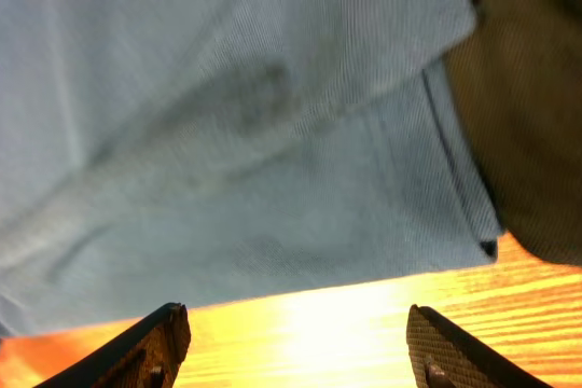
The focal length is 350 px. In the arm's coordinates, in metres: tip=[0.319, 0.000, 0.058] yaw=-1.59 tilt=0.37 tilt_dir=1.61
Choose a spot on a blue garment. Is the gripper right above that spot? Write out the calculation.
Blue garment: at (212, 157)
Spot straight below the gripper: (357, 206)
Gap right in the picture ~ -0.074 m
Gap up in the picture ~ 0.012 m
Picture right, in the arm's axes = (cos(yaw), sin(yaw)) = (cos(-1.59), sin(-1.59)) = (-0.019, -1.000)
Picture up, in the arm's axes = (-sin(yaw), cos(yaw)) = (1.000, -0.019)
Move = gap right * picture right + gap up * picture up = -0.074 * (-0.019, -1.000) + 0.012 * (1.000, -0.019) = (0.013, 0.074) m
Goal = tip + move = (0.319, 0.000) + (0.013, 0.074) = (0.332, 0.074) m
Length of the move = sqrt(0.013**2 + 0.074**2) = 0.075 m
Lined up (within 0.02 m)? 0.075 >= 0.02, so no
